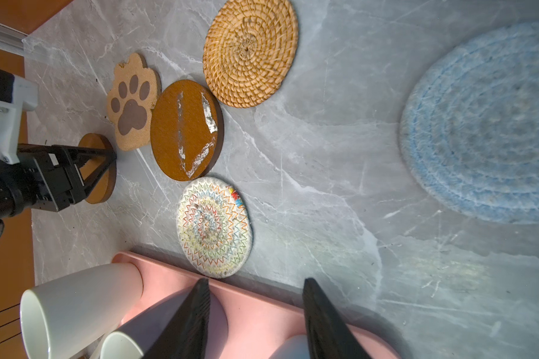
How far sideways must you move the gripper to be aligned with the blue-grey coaster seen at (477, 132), in centimeters? Return JSON. Positive means left.
Answer: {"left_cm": -13.9}
How far sideways must you move the gripper to be aligned with the pink tray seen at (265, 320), in centimeters? Return JSON. Count left as positive.
Answer: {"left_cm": -0.7}
How far sideways must you move the gripper to be aligned with the small brown disc seen at (187, 130), in centimeters? Return JSON. Use signs: + is left.
Answer: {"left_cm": 7.9}
how far till the fingertips are even with the blue-grey coaster
Give it in centimeters. Return JSON.
Answer: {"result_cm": 6.1}
